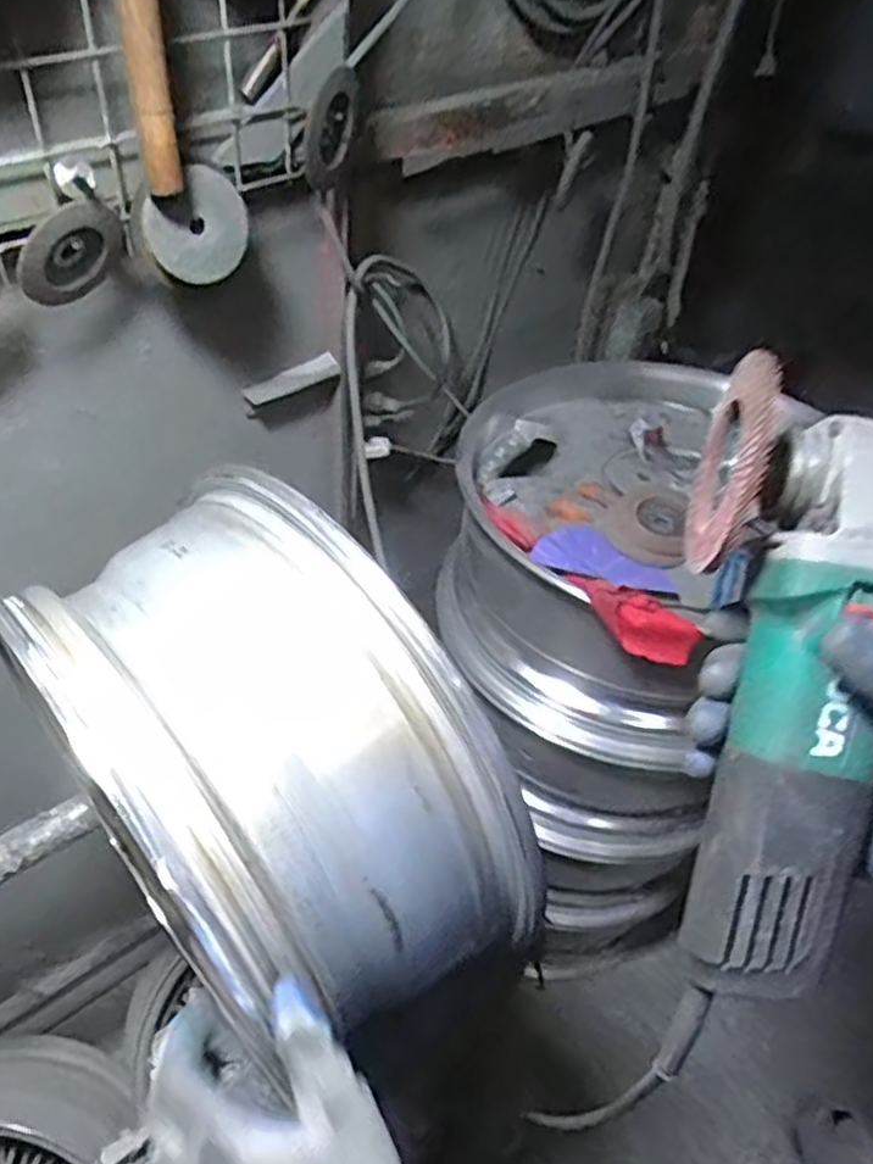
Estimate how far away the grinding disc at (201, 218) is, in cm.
67.3
